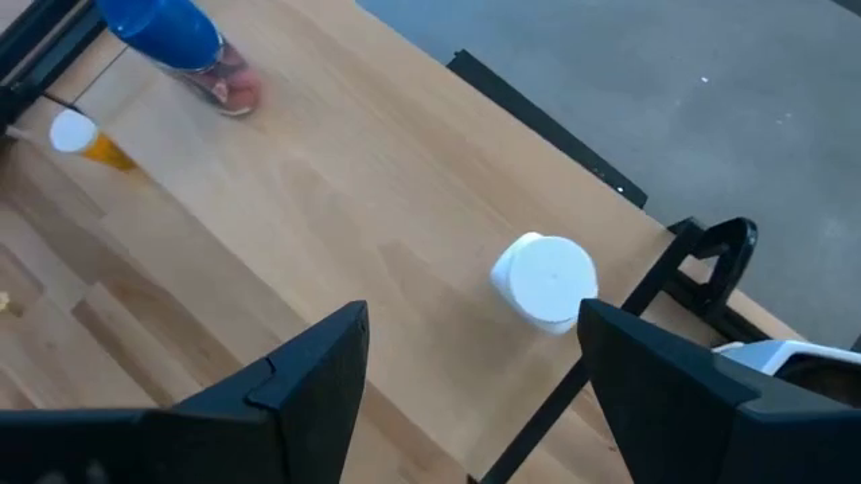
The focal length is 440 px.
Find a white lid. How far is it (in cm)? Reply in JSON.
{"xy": [552, 273], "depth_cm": 19.5}
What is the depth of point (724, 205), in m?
1.259
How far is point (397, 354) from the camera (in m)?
0.276
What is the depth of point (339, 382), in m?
0.082
